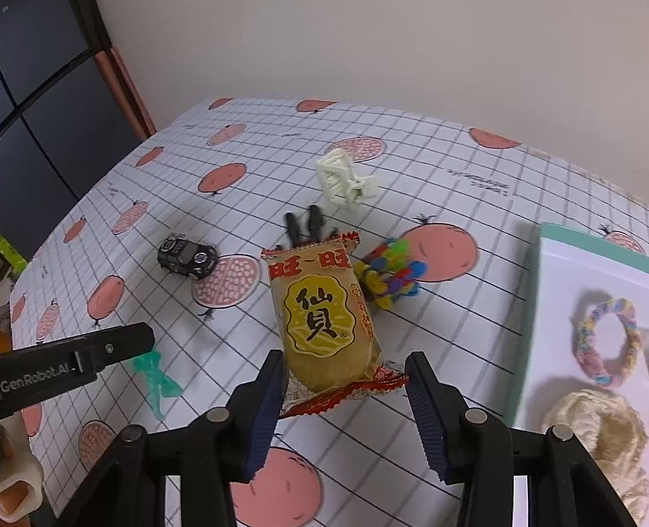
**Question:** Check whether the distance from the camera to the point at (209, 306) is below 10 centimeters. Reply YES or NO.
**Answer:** NO

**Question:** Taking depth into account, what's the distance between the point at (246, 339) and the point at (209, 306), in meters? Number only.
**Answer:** 0.053

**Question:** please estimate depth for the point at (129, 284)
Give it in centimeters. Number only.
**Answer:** 29.8

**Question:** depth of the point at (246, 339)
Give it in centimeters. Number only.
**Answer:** 22.3

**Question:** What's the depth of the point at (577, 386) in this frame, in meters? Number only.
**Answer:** 0.136

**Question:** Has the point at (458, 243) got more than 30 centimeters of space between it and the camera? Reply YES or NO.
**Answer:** NO

